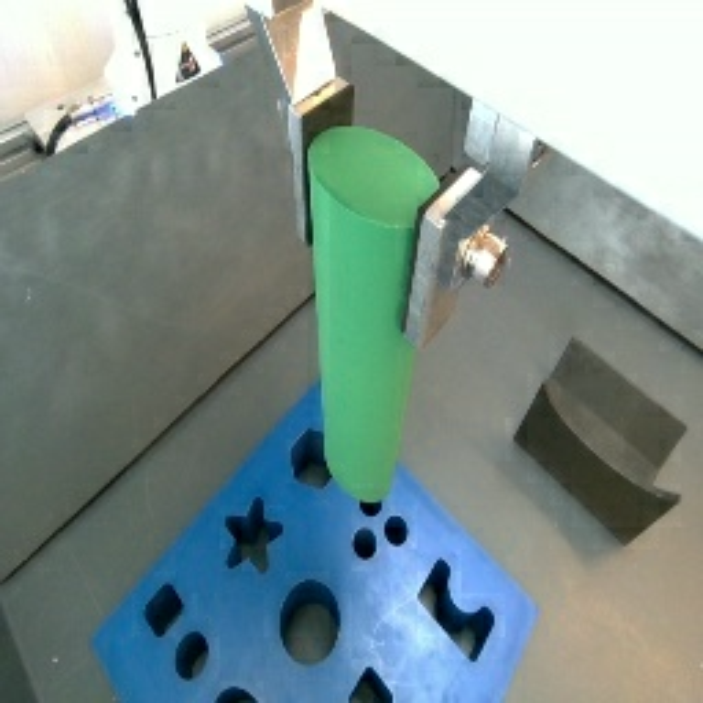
Query: How far away does the block at column 303, row 578 sit from the point where this was shot? Roughly is fine.
Result: That's 13 inches.
Query: How far is the surface at column 243, row 611 from where the picture was taken? Roughly is fine.
Result: Roughly 12 inches.
Query: How far is the surface at column 341, row 201 away from the block at column 303, row 578? Roughly is fine.
Result: I get 10 inches.
Query: the depth at the surface at column 583, row 583? Roughly is fine.
Result: Close to 15 inches.
Query: For the surface at column 330, row 575 and the surface at column 341, row 201, which is farther from the camera?
Result: I think the surface at column 330, row 575.
Query: Guess how far the surface at column 701, row 495 is from the lens. Roughly is fine.
Result: 16 inches from the camera.
Query: Tell me how far it is between the surface at column 687, row 517 and the surface at column 243, row 611. Roughly is fine.
Result: Roughly 16 inches in a straight line.
Query: At what distance from the camera does the surface at column 687, row 517 appear? Roughly is fine.
Result: It's roughly 16 inches from the lens.
